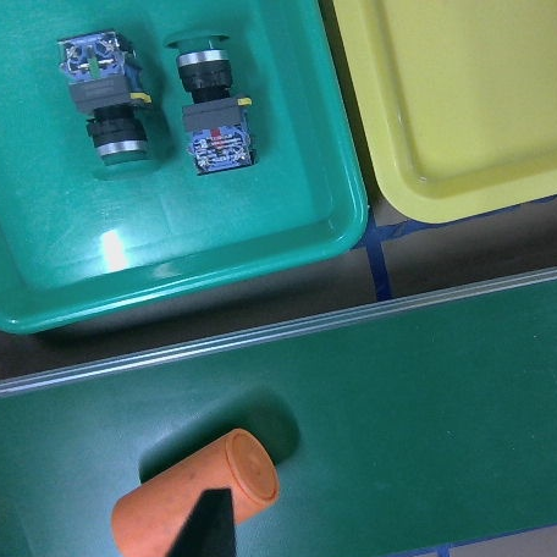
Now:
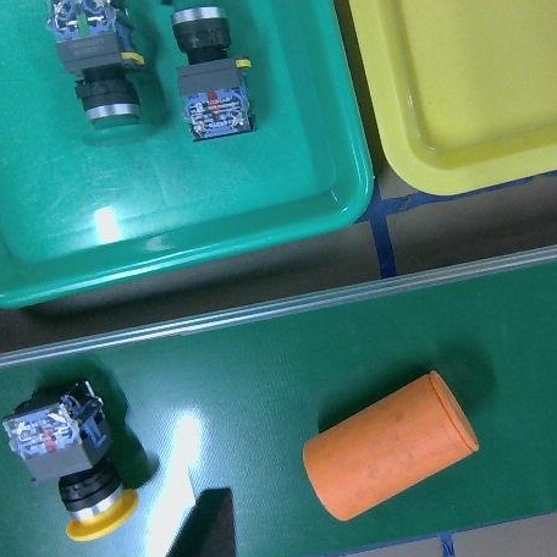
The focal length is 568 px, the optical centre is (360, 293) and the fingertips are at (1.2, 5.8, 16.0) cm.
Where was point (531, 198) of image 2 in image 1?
[519, 224]
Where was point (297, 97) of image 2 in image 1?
[295, 131]
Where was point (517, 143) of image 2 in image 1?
[504, 173]
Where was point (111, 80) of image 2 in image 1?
[120, 118]
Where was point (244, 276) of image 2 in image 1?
[246, 300]
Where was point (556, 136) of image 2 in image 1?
[541, 166]
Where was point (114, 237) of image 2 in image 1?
[122, 265]
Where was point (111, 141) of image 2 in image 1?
[120, 175]
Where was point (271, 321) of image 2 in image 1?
[269, 345]
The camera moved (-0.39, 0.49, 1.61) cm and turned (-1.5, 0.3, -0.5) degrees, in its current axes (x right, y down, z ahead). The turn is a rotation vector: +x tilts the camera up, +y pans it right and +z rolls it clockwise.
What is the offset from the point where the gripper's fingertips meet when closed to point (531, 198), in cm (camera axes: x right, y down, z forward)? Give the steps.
Same point in image 1: (519, 224)
Lens distortion: small
Corrected for the turn = (519, 224) rotated by (1.5, -0.3, 0.5) degrees = (517, 210)
Disparity in x = 517 − 531 = -14 px
Pixels from centre = 517 − 360 = 157 px
Depth = (focal length × move right − pixels from centre × move ahead) / disparity = (568 × (-0.39) − 157 × 1.61) / (-14) = (-221.52 − 252.77) / (-14) = -474.29 / (-14) = 33.9 cm
Right of the camera = (x − centre x) × depth / focal length = (531 − 360) × 33.9 / 568 = 10.2 cm
Down from the camera = (y − centre y) × depth / focal length = (198 − 293) × 33.9 / 568 = -5.7 cm
Offset = (right, down, depth) − fingertips = (10.2, -5.7, 33.9) − (1.2, 5.8, 16.0) = (9.0, -11.5, 17.9) cm
If I closed now, would that point be between the fingertips? no
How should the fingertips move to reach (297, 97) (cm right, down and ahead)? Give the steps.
Same point in image 1: (295, 131)
Lens distortion: small
Corrected for the turn = (295, 131) rotated by (1.5, -0.3, 0.5) degrees = (293, 114)
Disparity in y = 114 − 97 = 17 px
Pixels from centre = 114 − 293 = -179 px
Depth = (focal length × move down − pixels from centre × move ahead) / disparity = (568 × 0.49 − (-179) × 1.61) / 17 = (278.32 − (-288.19)) / 17 = 566.51 / 17 = 33.3 cm
Right of the camera = (x − centre x) × depth / focal length = (297 − 360) × 33.3 / 568 = -3.7 cm
Down from the camera = (y − centre y) × depth / focal length = (97 − 293) × 33.3 / 568 = -11.5 cm
Offset = (right, down, depth) − fingertips = (-3.7, -11.5, 33.3) − (1.2, 5.8, 16.0) = (-4.9, -17.3, 17.3) cm
If I closed now, would that point be between the fingertips? no
